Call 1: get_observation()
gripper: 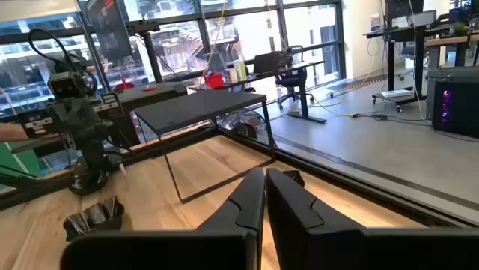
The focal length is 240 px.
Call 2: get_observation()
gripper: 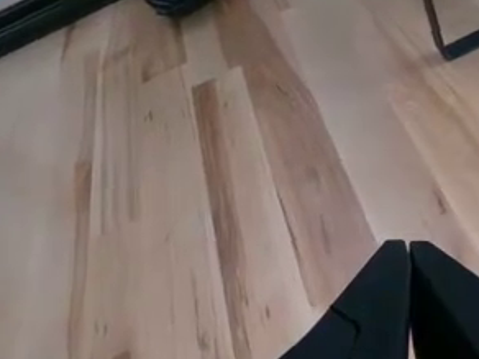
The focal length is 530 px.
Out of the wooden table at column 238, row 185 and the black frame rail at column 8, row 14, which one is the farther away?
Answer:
The black frame rail
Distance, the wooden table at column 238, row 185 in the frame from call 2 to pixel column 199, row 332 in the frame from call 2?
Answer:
Approximately 0.10m
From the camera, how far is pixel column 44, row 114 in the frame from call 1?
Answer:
Approximately 0.49m
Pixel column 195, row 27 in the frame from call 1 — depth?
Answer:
Approximately 3.51m
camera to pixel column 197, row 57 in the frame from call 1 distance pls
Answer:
Approximately 3.57m
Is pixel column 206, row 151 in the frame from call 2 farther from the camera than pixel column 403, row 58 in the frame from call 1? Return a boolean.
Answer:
False
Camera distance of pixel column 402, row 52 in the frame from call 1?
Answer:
Approximately 3.51m
